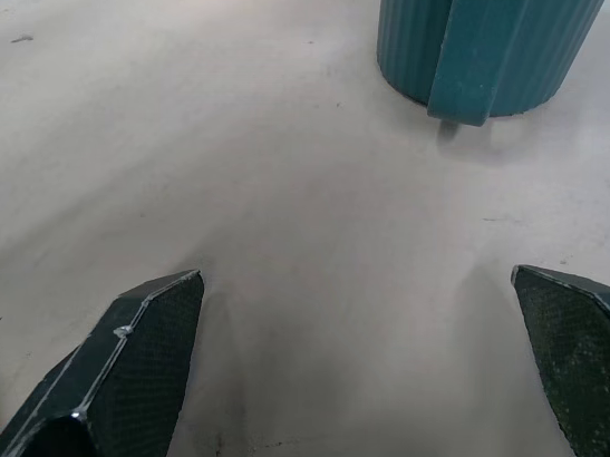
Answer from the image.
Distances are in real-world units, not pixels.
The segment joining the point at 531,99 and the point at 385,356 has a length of 4.1 inches.
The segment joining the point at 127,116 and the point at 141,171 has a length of 1.2 inches.
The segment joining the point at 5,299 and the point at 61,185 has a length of 1.5 inches.
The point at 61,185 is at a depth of 5.2 inches.
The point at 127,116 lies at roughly 6.0 inches from the camera.
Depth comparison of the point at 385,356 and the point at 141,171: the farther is the point at 141,171.
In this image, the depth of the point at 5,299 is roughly 4.3 inches.
